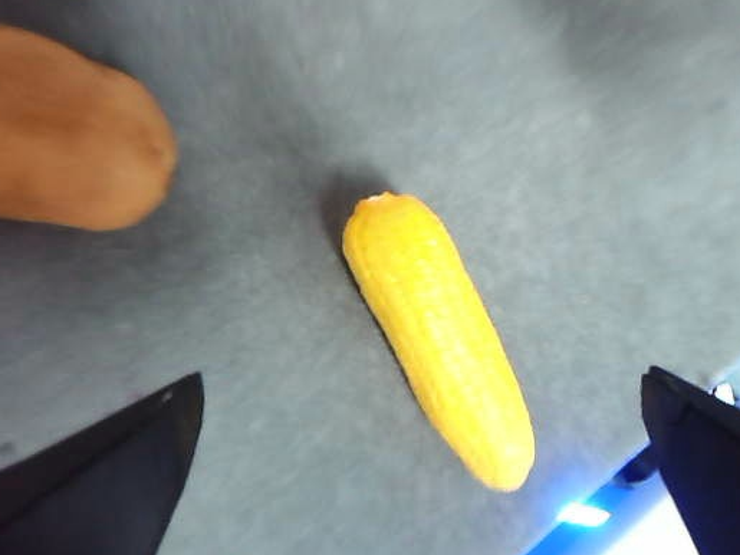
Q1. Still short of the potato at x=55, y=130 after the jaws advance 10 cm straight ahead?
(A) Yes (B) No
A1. (B)

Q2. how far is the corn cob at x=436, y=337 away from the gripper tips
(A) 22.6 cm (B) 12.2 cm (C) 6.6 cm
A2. (B)

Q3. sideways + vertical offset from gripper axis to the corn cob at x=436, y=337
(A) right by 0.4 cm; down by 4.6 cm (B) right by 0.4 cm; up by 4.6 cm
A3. (A)

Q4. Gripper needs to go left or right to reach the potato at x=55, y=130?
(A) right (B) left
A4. (B)

